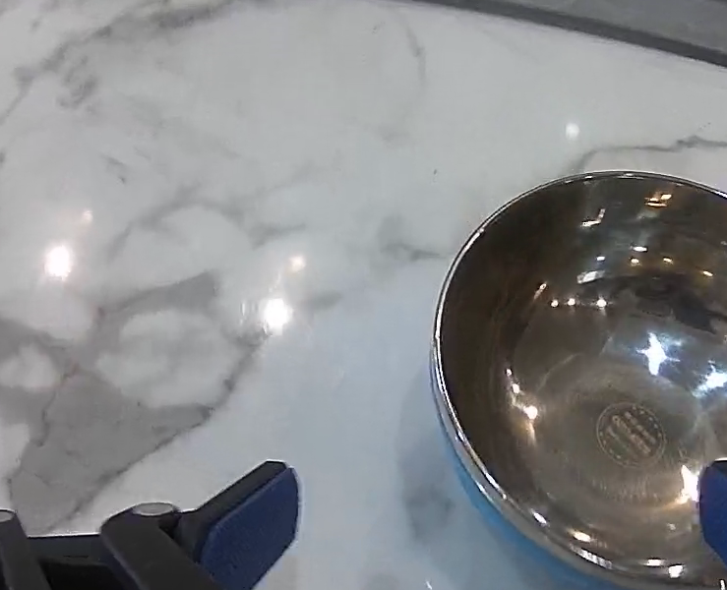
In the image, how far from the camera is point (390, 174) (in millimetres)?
310

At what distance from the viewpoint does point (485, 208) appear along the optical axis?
298 mm

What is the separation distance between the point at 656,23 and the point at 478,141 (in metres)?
0.975

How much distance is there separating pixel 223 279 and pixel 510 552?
0.473ft

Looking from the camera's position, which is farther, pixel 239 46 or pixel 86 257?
pixel 239 46

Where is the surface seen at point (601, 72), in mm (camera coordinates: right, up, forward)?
(121, 117, 355)

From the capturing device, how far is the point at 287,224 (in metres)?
0.294

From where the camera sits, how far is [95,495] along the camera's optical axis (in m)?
0.227

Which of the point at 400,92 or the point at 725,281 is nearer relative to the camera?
the point at 725,281

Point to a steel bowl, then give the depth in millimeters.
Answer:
(660,382), 209 millimeters

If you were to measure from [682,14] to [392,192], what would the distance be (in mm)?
1079

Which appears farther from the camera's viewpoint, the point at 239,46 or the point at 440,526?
the point at 239,46

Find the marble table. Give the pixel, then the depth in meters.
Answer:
(94, 234), 0.292 meters

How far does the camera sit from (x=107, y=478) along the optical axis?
23.1 centimetres

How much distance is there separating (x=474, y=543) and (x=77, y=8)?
37.3cm

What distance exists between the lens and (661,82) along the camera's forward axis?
1.159 feet

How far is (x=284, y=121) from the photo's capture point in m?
0.331

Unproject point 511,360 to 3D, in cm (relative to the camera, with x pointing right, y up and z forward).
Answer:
(4.2, -1.9, 20.6)

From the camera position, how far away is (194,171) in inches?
12.31
